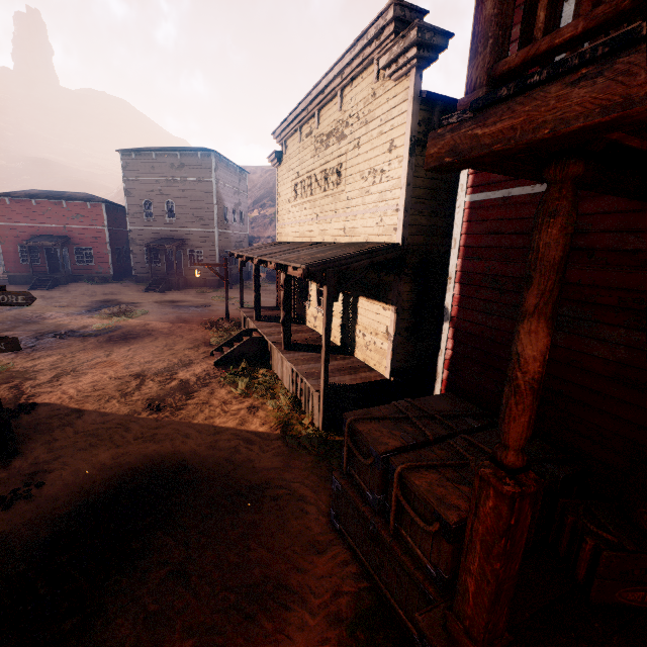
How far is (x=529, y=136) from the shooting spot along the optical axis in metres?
1.39

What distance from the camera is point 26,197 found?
26.1 meters

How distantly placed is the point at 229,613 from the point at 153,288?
2612 centimetres

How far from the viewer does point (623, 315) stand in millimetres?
3764

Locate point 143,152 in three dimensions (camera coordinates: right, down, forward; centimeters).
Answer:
(-1483, -1409, 2659)

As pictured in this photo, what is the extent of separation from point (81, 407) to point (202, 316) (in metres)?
10.4

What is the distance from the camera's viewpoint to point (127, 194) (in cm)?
2758

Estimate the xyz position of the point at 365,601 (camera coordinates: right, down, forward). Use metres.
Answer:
(0.51, 3.35, 3.90)

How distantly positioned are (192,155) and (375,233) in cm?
2453

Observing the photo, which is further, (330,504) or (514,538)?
(330,504)

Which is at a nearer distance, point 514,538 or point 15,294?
point 514,538

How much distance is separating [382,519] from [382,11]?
9258mm

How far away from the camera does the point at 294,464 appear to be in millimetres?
6281

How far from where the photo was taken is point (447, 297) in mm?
6188

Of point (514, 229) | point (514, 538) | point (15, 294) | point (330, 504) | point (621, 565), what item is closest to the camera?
point (514, 538)

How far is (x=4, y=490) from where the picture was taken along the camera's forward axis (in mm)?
5395

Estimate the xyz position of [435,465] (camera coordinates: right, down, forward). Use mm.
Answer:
(1242, 1579, 3596)

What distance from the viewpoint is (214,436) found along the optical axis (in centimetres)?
709

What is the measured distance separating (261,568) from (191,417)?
4.44 metres

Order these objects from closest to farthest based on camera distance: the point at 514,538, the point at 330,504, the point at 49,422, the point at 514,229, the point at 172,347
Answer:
the point at 514,538 < the point at 514,229 < the point at 330,504 < the point at 49,422 < the point at 172,347

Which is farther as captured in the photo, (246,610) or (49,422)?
(49,422)

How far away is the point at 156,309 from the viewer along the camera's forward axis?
19672mm

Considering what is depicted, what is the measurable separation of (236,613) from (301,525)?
4.58 ft
